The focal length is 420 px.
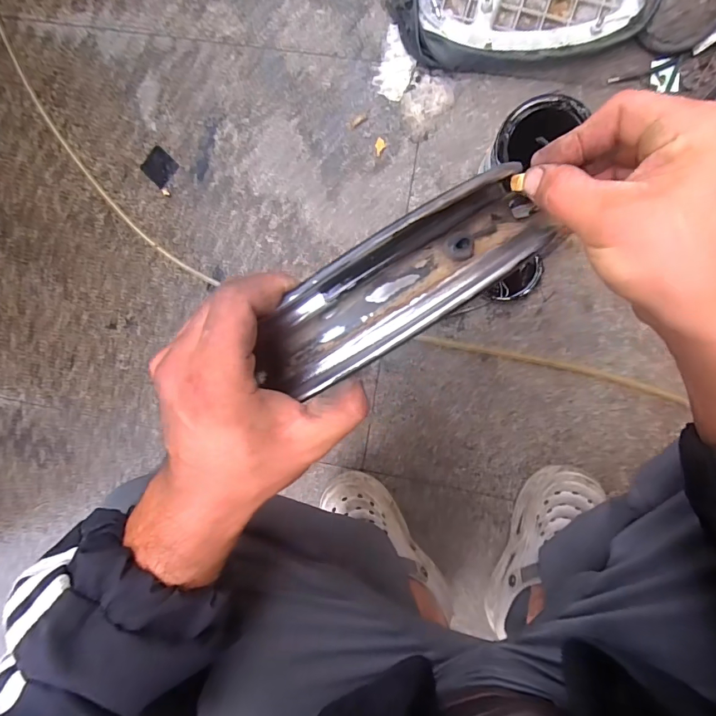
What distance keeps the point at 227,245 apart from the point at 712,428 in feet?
2.051

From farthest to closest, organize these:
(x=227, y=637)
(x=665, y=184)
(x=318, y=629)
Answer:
(x=318, y=629) → (x=227, y=637) → (x=665, y=184)

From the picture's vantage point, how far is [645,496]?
35.4cm

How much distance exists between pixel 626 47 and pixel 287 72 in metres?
0.452

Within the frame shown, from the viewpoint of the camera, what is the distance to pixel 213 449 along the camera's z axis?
203mm

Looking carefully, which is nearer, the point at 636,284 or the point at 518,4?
the point at 636,284

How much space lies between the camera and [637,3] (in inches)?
20.15

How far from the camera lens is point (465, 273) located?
0.719 feet

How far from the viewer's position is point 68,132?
26.03 inches

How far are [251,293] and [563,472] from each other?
571mm

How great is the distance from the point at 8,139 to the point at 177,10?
1.119 ft

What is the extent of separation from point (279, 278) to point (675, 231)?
0.596 feet

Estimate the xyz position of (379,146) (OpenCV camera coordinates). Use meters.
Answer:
(0.031, -0.301, 0.602)

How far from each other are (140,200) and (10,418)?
463 millimetres

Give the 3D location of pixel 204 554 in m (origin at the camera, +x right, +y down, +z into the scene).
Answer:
(-0.084, 0.107, 0.231)

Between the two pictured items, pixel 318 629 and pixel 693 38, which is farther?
pixel 693 38

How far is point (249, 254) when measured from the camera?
0.655 meters

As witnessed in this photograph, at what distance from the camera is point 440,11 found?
55.6 centimetres

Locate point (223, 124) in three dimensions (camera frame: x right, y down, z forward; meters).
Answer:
(-0.200, -0.347, 0.629)

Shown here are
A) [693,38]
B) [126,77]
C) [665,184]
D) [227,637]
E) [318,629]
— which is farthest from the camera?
[126,77]

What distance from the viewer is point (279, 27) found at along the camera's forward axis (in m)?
0.596

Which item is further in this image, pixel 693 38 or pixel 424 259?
pixel 693 38

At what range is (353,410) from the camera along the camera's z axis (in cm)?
21.2
